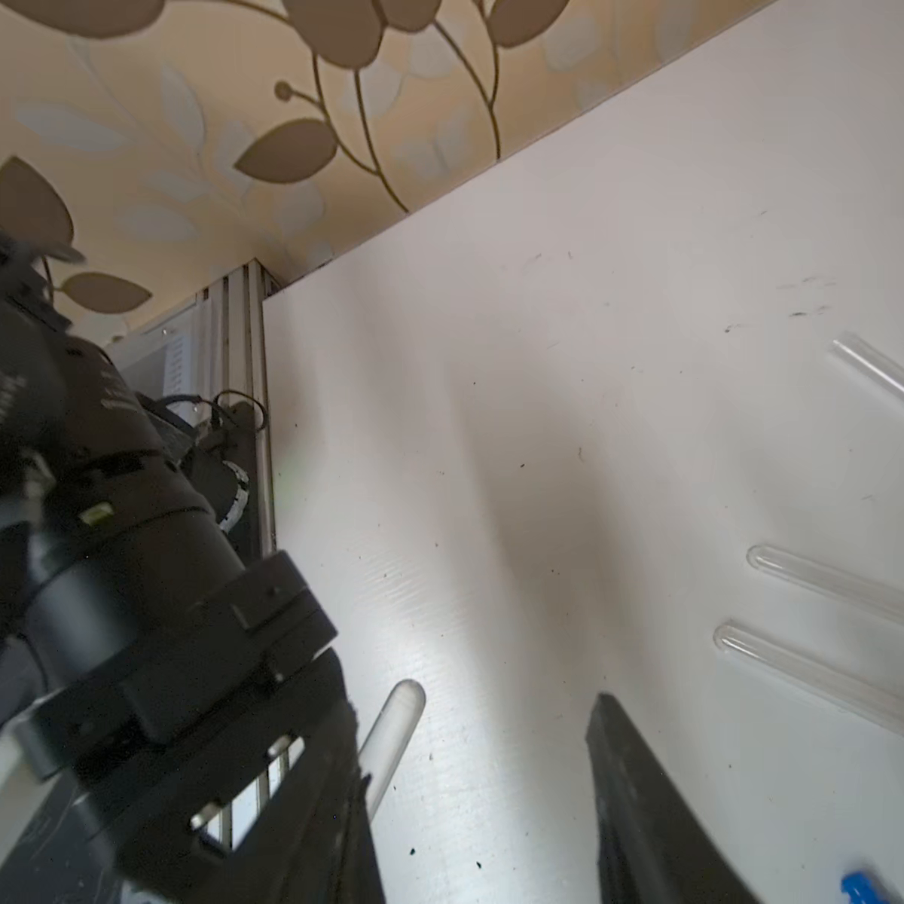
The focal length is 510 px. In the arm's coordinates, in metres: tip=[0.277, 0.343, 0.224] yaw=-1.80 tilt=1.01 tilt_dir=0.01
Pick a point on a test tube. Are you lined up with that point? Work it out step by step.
Test tube: pixel (869, 362)
Where the gripper would land if lowered straight down: (603, 741)
Offset right in the picture ~ 0.180 m
Offset up in the picture ~ 0.187 m
Picture right, in the arm's axes = (cos(yaw), sin(yaw)) = (cos(-1.80), sin(-1.80)) = (-0.227, -0.974)
Picture up, in the arm's axes = (-sin(yaw), cos(yaw)) = (0.974, -0.227)
Move = offset right * picture right + offset up * picture up = 0.180 * (-0.227, -0.974) + 0.187 * (0.974, -0.227) = (0.141, -0.218) m
Goal = tip + move = (0.277, 0.343) + (0.141, -0.218) = (0.418, 0.125) m
Length of the move = sqrt(0.141**2 + (-0.218)**2) = 0.260 m
Lined up (within 0.02 m)? 0.260 >= 0.02, so no
